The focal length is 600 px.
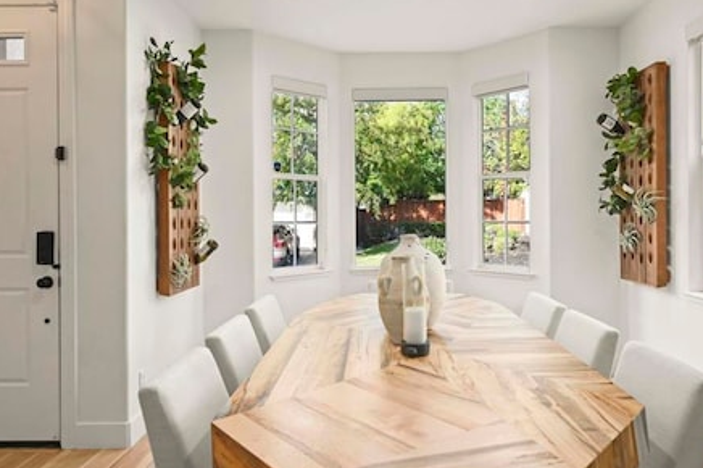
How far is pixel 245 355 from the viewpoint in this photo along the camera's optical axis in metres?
2.34

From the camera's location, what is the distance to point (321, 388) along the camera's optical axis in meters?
1.62

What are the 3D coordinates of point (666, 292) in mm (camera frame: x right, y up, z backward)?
(2040, -381, -3807)

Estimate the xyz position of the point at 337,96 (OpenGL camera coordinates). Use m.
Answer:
(-0.12, 1.22, -5.33)

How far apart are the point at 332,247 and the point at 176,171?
1.85 m

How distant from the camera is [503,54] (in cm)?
493

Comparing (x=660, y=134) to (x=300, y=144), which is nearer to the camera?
(x=660, y=134)

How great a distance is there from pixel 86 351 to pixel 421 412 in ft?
8.30

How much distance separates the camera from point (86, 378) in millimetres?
3346

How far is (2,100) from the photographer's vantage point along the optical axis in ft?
11.1

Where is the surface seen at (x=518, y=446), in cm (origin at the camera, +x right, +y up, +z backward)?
(33, -42, -119)

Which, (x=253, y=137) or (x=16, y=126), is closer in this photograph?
(x=16, y=126)

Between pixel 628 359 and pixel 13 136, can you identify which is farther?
pixel 13 136

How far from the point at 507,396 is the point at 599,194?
3.46m

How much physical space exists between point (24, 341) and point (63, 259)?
0.50 m

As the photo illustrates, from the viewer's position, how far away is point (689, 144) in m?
3.52

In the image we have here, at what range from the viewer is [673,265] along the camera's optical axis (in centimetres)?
373

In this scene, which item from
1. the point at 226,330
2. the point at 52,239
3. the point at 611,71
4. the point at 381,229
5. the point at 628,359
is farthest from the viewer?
the point at 381,229

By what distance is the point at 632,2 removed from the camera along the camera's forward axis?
399cm

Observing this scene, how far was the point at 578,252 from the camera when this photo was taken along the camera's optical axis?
4.55 m

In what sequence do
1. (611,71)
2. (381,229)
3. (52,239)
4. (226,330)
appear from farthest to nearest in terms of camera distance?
1. (381,229)
2. (611,71)
3. (52,239)
4. (226,330)

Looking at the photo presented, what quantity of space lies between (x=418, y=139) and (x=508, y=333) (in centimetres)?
336

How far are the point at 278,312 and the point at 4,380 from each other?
1.59 meters
